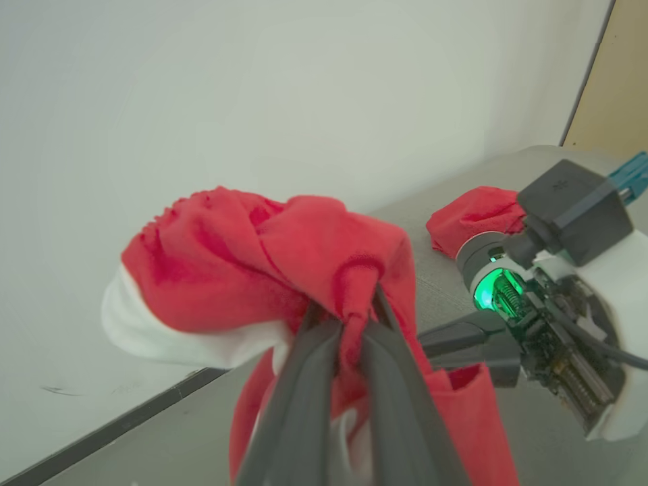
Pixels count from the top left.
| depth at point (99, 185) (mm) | 424 |
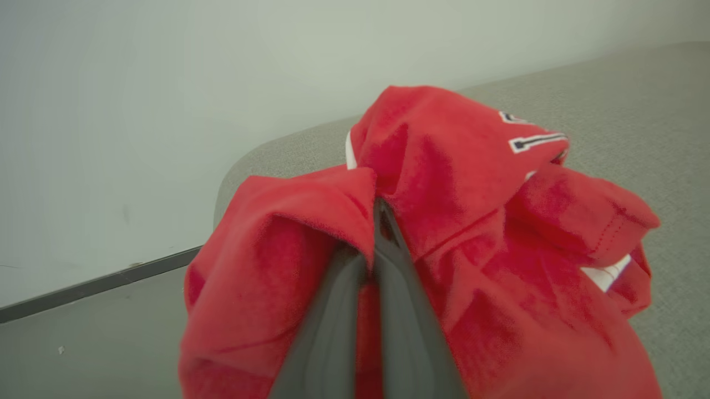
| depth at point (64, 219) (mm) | 495 |
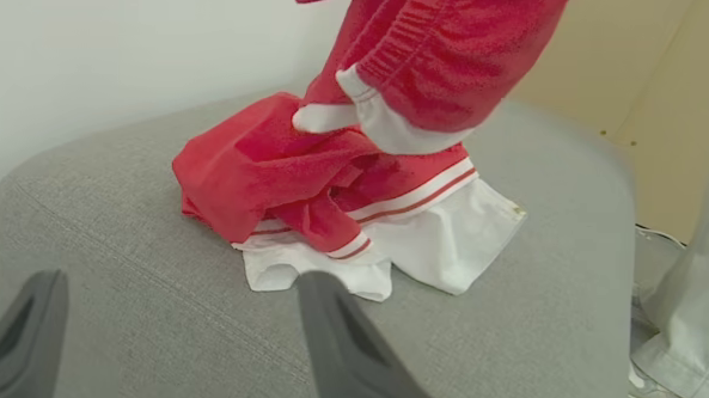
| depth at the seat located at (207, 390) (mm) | 385 |
